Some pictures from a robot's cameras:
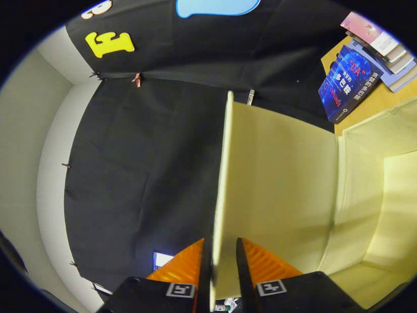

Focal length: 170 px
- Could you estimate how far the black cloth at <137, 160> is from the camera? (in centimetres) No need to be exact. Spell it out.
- Eighty-six centimetres
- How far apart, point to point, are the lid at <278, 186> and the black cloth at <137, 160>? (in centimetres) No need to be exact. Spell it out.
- Eighty-four centimetres
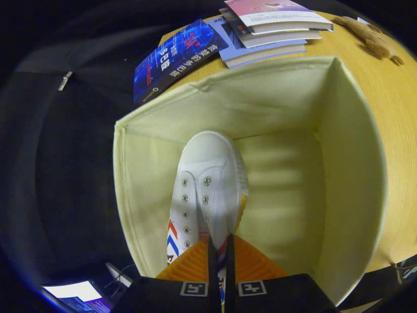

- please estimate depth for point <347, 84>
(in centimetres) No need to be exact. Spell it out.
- Seven centimetres
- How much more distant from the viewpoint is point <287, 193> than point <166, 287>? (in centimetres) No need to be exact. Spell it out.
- Seventeen centimetres
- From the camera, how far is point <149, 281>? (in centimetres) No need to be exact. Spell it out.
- Six centimetres
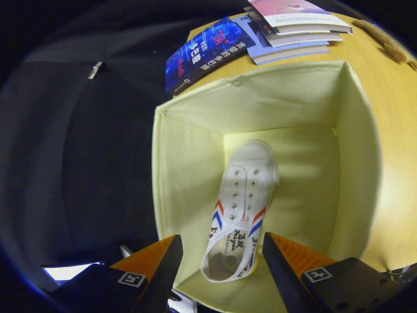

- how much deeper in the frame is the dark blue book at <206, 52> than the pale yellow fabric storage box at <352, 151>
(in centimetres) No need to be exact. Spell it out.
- Nineteen centimetres
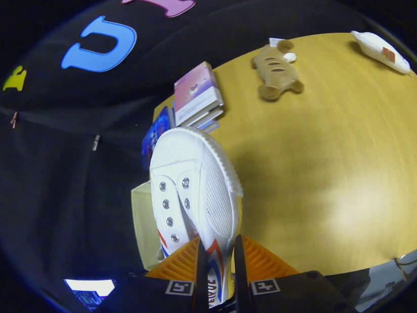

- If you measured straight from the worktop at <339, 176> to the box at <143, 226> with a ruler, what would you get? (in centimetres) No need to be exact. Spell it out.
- Fifty-two centimetres
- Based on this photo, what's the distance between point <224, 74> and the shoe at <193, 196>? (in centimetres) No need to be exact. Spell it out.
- Sixty-one centimetres
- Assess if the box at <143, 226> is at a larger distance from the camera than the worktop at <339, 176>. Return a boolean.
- True
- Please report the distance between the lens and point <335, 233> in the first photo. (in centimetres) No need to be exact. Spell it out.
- Sixteen centimetres
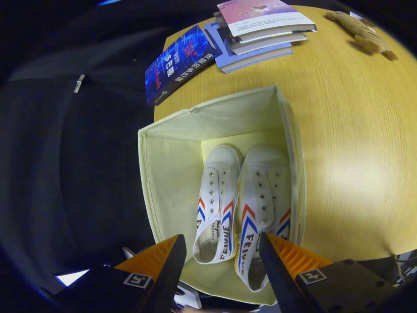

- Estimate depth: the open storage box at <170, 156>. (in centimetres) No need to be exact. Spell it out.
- Twenty-nine centimetres
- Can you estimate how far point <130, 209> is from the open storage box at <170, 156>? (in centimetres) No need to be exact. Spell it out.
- Sixty-six centimetres
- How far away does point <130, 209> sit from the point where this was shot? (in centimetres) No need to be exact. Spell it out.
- Seventy-six centimetres
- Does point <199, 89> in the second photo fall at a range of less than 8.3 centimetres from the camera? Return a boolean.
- False
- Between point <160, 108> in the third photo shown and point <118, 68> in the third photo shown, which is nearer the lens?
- Point <160, 108> in the third photo shown
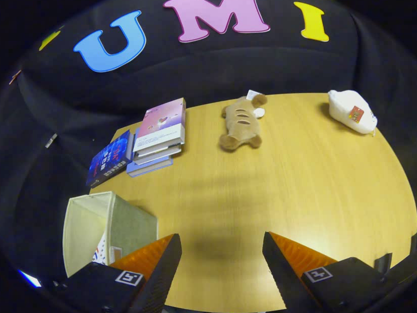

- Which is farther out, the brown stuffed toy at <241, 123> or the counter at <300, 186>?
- The brown stuffed toy
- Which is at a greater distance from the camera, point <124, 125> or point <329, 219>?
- Point <124, 125>
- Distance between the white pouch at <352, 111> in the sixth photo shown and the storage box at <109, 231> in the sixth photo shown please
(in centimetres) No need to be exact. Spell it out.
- Sixty-eight centimetres
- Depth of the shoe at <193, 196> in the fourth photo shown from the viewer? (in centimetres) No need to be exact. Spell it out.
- Twelve centimetres
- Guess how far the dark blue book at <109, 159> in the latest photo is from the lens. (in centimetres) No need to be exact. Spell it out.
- Fifty-six centimetres
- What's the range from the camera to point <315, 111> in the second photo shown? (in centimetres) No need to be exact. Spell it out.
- Fifteen centimetres
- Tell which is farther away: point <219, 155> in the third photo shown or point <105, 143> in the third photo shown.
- Point <105, 143> in the third photo shown
